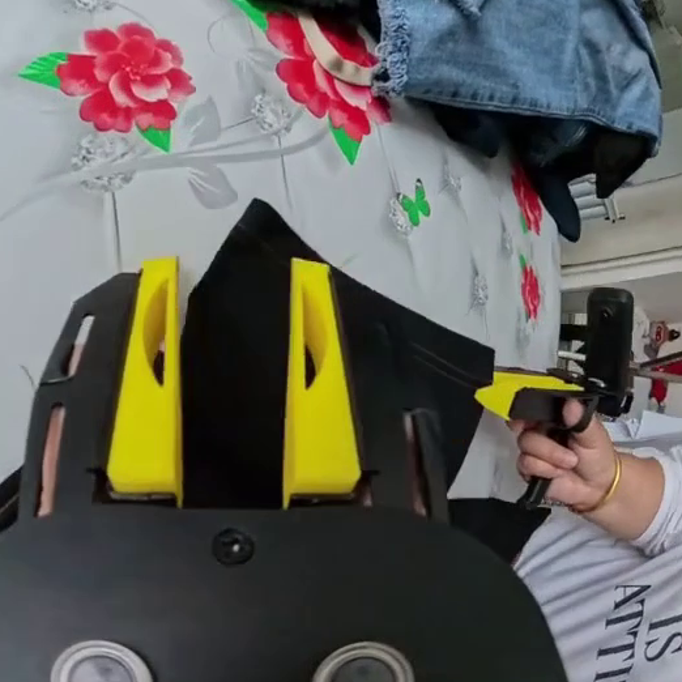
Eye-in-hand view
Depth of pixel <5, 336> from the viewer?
141 millimeters.
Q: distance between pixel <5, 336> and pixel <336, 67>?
373 millimeters.
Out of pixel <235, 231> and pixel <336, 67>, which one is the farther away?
Pixel <336, 67>.
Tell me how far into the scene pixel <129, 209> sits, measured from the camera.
186 millimeters.
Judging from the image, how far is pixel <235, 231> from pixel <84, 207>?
102 millimeters.
